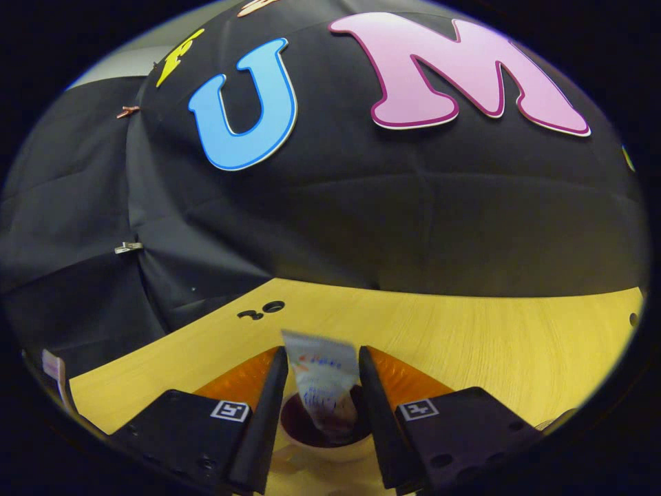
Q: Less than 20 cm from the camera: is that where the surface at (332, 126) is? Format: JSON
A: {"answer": false}
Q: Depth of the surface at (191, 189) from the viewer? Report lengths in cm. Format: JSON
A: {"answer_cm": 52.6}
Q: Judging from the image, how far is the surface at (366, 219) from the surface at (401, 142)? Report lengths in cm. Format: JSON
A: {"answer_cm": 15.8}
